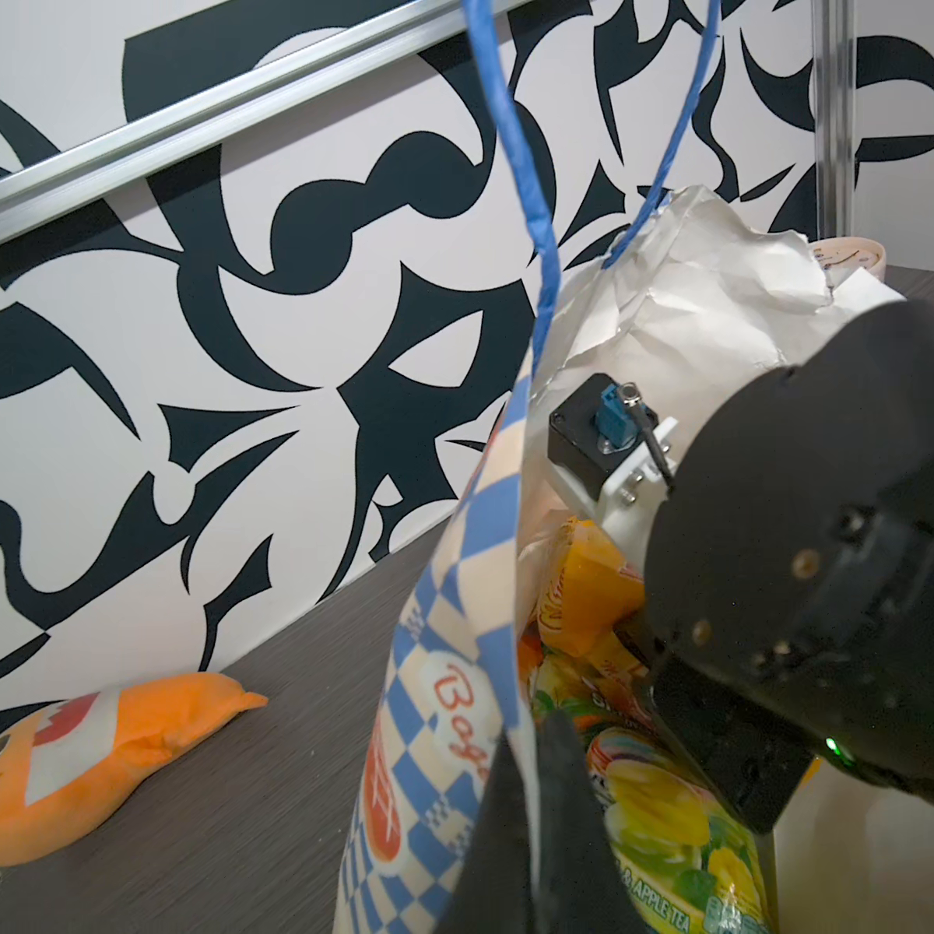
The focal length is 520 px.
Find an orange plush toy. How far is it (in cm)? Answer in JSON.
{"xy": [55, 773], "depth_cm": 39.7}
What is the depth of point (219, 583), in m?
0.54
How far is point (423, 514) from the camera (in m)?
0.63
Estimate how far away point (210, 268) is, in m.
0.45
